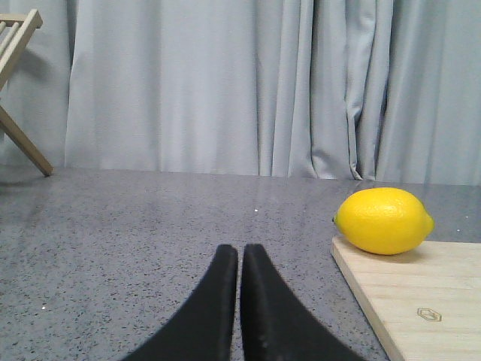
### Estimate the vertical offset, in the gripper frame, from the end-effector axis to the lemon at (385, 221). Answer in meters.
0.100 down

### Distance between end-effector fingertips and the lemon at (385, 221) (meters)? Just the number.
0.270

